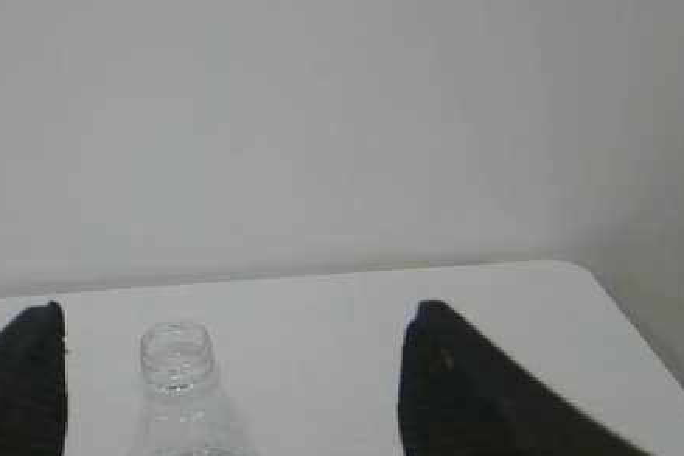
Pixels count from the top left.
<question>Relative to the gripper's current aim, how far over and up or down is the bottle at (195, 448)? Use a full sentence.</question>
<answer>Aligning the claw with the bottle at (195, 448) in the gripper frame takes 1.1cm to the left and 16.6cm down.</answer>
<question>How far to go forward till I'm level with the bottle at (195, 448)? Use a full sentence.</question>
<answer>In the pointing direction, the distance still to close between the jaws and the bottle at (195, 448) is 14.4cm.</answer>
